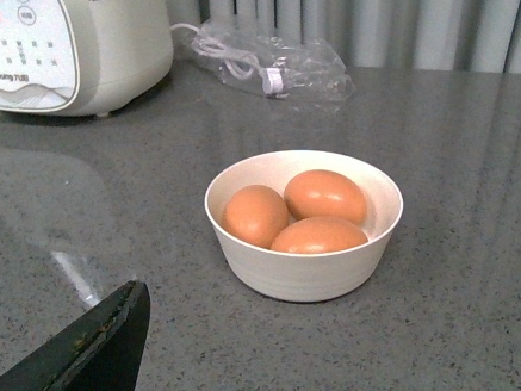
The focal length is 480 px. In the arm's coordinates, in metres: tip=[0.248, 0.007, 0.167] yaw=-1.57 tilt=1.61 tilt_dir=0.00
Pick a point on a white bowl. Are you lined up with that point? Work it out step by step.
White bowl: at (306, 267)
Where the gripper would land, going straight down: below the picture
Gap right in the picture ≈ -0.004 m
Gap up in the picture ≈ 0.119 m
Picture right, in the arm's axes = (cos(yaw), sin(yaw)) = (cos(-1.57), sin(-1.57)) = (0.001, -1.000)
Picture up, in the arm's axes = (-sin(yaw), cos(yaw)) = (1.000, 0.001)
Move = gap right · picture right + gap up · picture up = -0.004 · (0.001, -1.000) + 0.119 · (1.000, 0.001) = (0.119, 0.004) m
Target = tip + move = (0.248, 0.007) + (0.119, 0.004) = (0.367, 0.011) m
Distance to move = √(0.119² + 0.004²) = 0.119 m
Lined up (within 0.02 m)? 0.119 ≥ 0.02, so no
